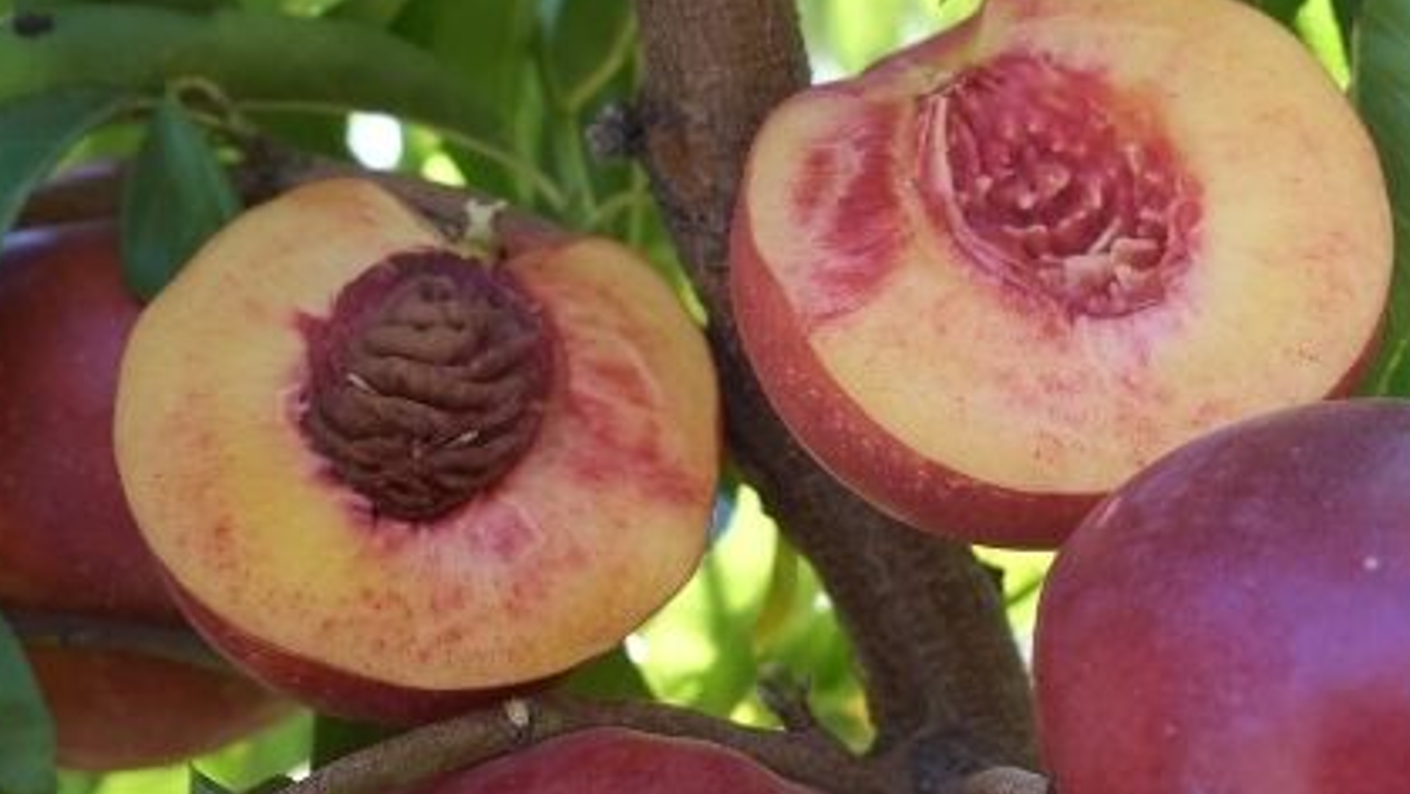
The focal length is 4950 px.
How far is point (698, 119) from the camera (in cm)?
58.2
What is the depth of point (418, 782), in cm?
55.2
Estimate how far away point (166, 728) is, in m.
0.660
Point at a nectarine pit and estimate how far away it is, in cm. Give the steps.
Position in the image: (425, 381)
Edge pixels: (371, 506), (479, 264)
Apparent span = √((479 - 371)² + (506 - 264)²) = 265 px
True span ≈ 3.1 cm
Distance = focal length × true span / apparent span = 4950 × 3.1 / 265 = 57.9 cm
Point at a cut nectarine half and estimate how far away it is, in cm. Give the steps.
Position in the image: (1058, 247)
Edge pixels: (755, 361), (1361, 126)
Apparent span = √((1361 - 755)² + (361 - 126)²) = 650 px
True span ≈ 7.3 cm
Distance = focal length × true span / apparent span = 4950 × 7.3 / 650 = 55.6 cm
